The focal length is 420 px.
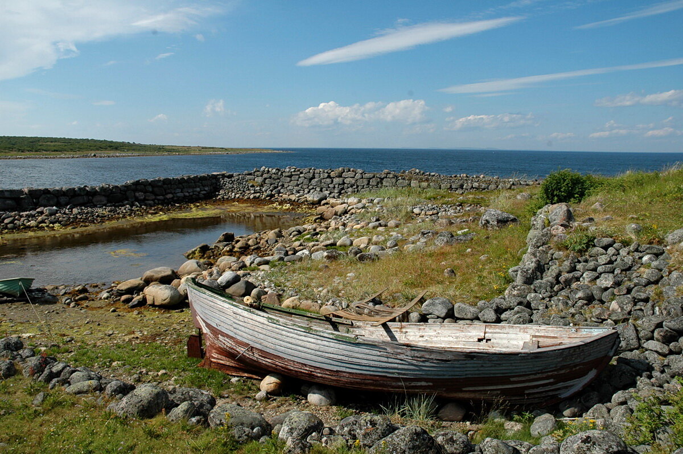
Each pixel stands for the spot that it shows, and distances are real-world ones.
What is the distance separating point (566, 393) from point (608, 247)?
4.04 meters

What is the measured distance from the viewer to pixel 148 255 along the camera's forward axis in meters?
15.5

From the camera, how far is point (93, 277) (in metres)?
12.9

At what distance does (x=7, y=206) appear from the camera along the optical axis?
20.0 meters

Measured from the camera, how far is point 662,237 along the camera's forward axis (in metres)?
8.10

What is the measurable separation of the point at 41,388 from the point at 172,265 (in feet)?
28.5

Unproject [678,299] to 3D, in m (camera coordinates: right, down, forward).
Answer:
(5.02, 1.09, 6.34)

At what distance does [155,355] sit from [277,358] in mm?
2615

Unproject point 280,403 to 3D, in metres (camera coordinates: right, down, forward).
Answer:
(-0.89, 2.59, 6.26)

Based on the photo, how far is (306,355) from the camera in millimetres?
6117

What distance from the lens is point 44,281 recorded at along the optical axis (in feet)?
40.9

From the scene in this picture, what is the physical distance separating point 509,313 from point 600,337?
7.73 feet

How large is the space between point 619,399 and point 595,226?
16.4 feet

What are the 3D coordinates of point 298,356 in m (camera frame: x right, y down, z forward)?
(-0.63, 1.89, 6.20)

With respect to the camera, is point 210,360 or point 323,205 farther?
point 323,205

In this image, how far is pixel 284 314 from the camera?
7105 millimetres

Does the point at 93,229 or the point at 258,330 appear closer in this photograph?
the point at 258,330

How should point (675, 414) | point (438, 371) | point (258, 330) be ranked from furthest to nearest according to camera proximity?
1. point (258, 330)
2. point (438, 371)
3. point (675, 414)

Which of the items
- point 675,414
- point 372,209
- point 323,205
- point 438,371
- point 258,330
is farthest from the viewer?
point 323,205

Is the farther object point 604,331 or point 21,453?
point 604,331

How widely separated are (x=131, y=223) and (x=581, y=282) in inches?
794

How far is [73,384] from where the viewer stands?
5.90 metres

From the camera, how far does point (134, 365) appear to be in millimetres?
7078
